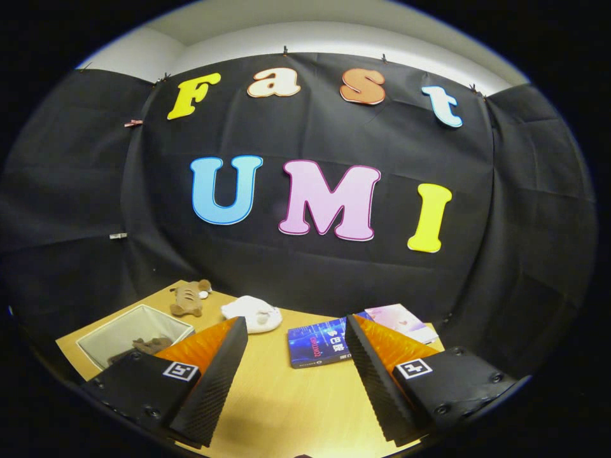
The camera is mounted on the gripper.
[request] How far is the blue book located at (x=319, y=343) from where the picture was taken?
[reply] Close to 19.6 in.
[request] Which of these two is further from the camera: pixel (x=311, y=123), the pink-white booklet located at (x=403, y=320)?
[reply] Pixel (x=311, y=123), I'd say.
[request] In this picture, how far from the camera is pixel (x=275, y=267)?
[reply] Roughly 32.7 in.
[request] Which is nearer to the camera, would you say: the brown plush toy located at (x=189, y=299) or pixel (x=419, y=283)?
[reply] It looks like the brown plush toy located at (x=189, y=299) is nearer.
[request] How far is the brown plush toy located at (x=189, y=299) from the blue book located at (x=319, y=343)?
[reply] Looks like 19.4 in.
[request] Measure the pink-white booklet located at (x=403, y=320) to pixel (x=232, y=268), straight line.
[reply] Around 28.3 in, point to point.
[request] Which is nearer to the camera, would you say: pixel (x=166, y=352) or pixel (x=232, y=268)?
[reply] Pixel (x=166, y=352) is nearer the lens.
